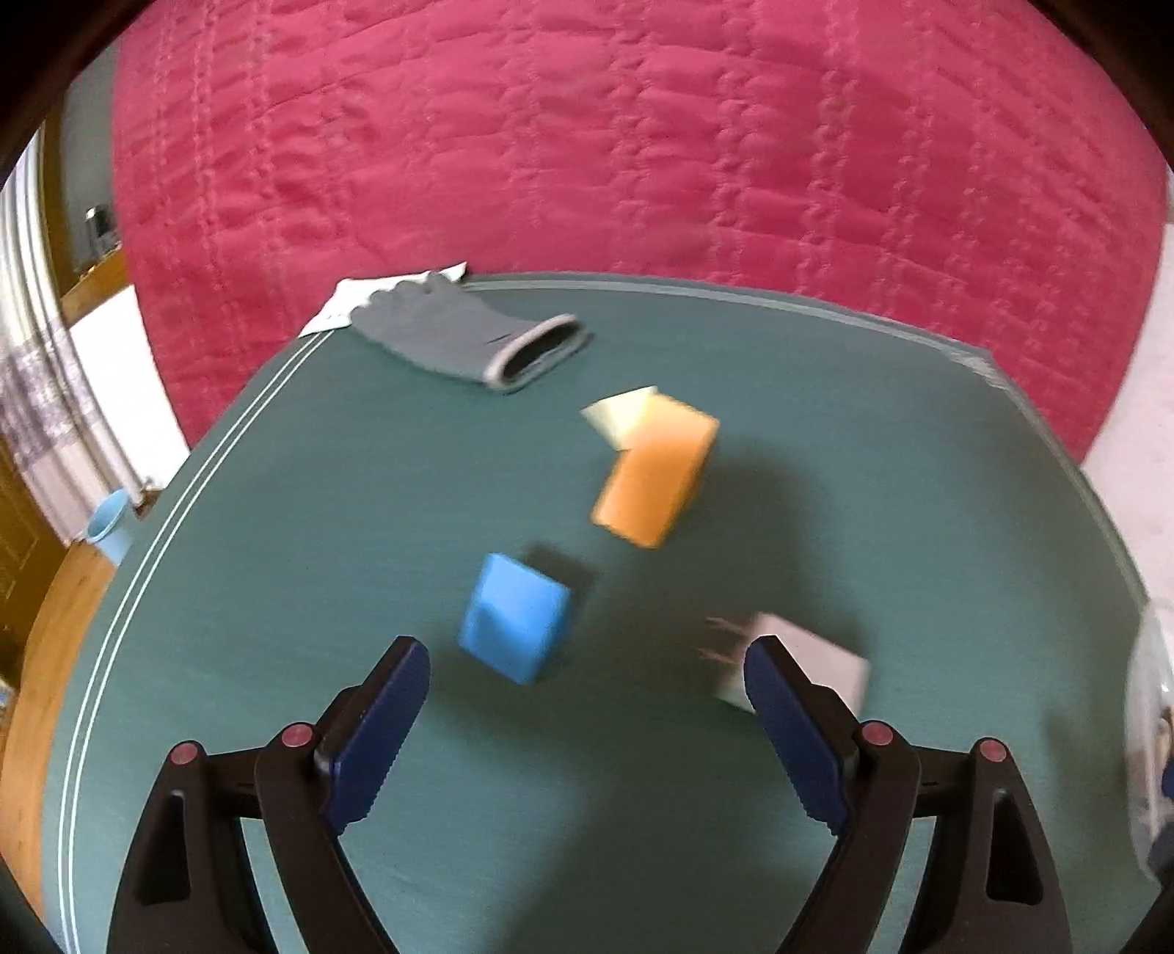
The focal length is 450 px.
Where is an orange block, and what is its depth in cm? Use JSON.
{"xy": [654, 476], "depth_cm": 18.1}
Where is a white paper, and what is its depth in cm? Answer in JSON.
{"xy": [344, 300], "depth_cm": 35.9}
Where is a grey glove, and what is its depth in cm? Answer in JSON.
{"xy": [463, 334], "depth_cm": 27.8}
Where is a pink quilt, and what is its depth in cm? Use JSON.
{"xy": [660, 145], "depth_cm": 30.8}
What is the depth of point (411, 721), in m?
0.093
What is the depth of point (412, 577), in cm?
17.2
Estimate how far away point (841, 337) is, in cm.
33.9
